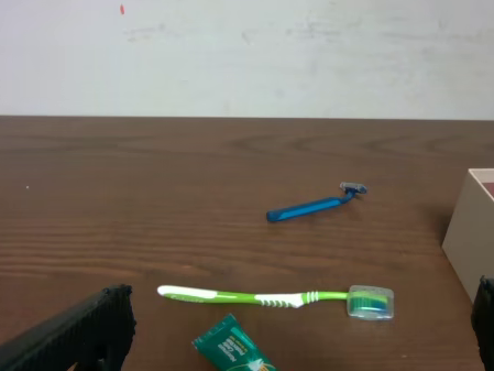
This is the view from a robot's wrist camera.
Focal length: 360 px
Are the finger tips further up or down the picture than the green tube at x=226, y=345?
up
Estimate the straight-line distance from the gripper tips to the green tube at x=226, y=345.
183 mm
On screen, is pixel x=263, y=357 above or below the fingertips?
below
